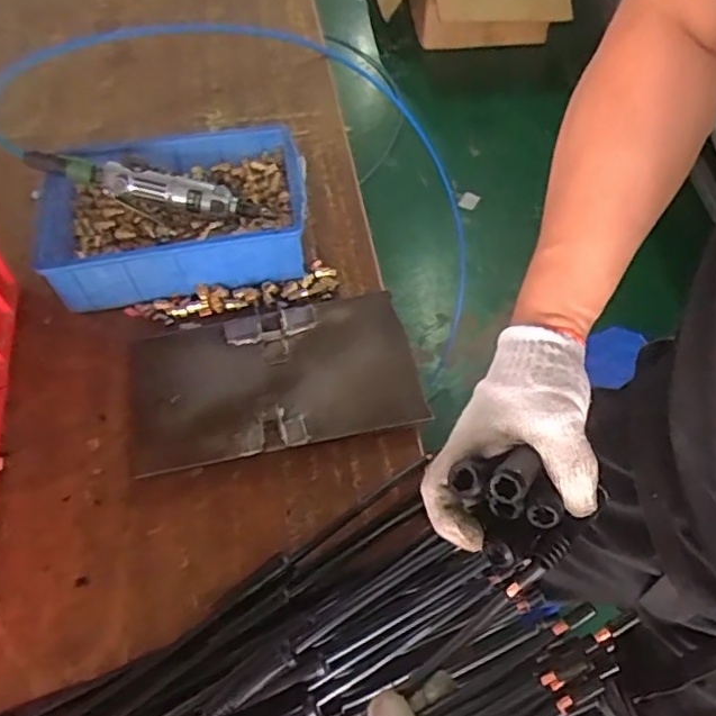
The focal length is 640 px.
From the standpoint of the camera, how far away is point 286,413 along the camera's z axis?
26.46 inches

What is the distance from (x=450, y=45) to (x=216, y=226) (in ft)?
6.046

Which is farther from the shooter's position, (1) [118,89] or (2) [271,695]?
(1) [118,89]

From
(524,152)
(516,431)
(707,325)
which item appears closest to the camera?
(707,325)

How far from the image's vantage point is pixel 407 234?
2042 millimetres

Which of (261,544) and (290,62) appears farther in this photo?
(290,62)

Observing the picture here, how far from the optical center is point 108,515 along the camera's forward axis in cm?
63.9

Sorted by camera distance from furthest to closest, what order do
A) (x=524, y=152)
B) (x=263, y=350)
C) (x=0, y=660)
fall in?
(x=524, y=152) → (x=263, y=350) → (x=0, y=660)

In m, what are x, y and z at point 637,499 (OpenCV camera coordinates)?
(0.231, 0.117, 0.510)

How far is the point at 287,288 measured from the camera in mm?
782

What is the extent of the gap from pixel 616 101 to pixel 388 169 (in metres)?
1.787

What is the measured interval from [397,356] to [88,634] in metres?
0.403

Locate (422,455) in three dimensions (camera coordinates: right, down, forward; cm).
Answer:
(6.6, 10.0, 64.9)

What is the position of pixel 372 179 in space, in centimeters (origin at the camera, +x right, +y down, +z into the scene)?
(5.1, -57.6, 210.8)

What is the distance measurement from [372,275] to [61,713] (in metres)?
0.539

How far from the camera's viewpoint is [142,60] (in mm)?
1068

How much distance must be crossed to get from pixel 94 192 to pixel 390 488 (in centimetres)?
53.3

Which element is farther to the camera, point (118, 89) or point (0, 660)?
point (118, 89)

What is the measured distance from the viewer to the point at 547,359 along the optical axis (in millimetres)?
401

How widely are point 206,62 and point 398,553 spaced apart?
2.803ft

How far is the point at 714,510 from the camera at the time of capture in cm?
34.8

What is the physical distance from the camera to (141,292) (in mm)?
765

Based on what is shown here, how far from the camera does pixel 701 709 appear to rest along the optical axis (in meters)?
0.482
